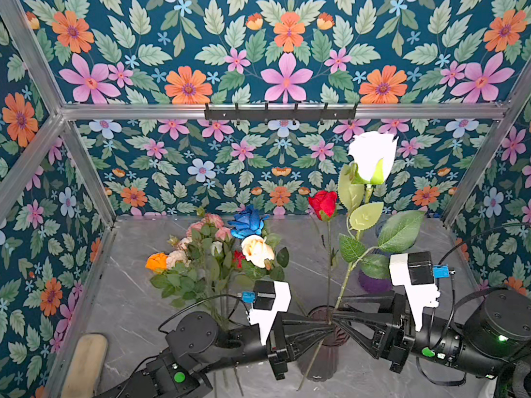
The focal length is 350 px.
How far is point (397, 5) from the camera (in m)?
0.765
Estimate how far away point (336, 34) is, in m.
0.814
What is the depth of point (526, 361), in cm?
38.2
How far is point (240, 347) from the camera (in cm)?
51.6
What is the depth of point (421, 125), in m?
0.997
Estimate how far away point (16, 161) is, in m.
0.800
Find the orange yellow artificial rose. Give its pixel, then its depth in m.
(157, 262), 1.050 m
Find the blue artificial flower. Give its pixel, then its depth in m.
(250, 222), 0.611 m
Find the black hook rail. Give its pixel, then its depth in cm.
(319, 113), 93.8 cm
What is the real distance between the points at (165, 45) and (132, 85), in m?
0.139
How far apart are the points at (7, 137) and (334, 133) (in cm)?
81.2
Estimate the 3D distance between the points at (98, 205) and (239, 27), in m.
0.720
